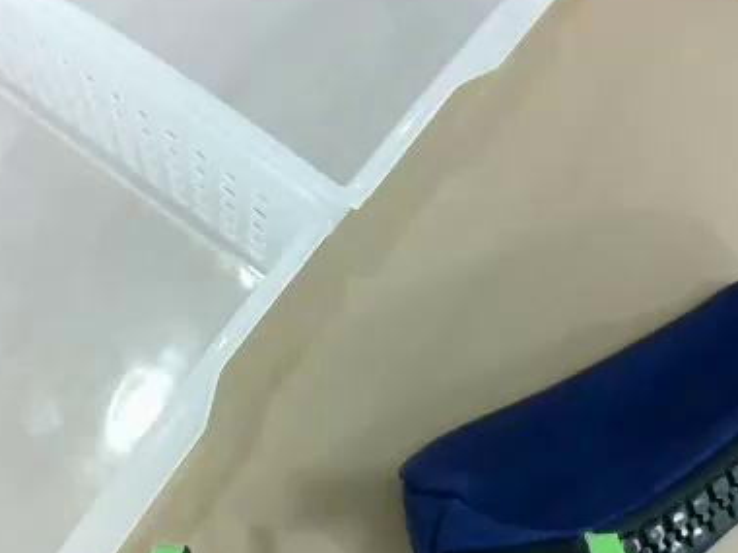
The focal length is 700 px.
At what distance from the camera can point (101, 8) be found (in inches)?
11.28

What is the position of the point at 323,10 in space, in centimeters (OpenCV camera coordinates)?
(-2.0, -11.9, 30.0)

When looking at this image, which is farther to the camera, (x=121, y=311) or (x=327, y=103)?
(x=327, y=103)

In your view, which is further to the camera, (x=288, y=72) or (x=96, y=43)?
(x=288, y=72)

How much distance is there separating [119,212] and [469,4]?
18.1 centimetres

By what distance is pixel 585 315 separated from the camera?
0.28 m

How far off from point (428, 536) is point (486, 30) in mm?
166

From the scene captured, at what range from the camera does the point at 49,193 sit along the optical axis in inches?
10.32

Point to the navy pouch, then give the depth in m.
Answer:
(667, 441), 0.200 m

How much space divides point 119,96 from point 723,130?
0.912ft

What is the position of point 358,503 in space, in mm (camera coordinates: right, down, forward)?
(-4, 84, 252)

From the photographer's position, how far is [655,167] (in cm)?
30.7

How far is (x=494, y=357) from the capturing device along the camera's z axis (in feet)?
0.90

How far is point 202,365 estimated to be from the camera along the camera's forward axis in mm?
185

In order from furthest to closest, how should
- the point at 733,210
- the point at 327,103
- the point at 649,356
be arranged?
the point at 733,210, the point at 327,103, the point at 649,356

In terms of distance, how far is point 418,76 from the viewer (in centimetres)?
29.7

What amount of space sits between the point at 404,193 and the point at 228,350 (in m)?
0.12

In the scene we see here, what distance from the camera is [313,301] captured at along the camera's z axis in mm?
269
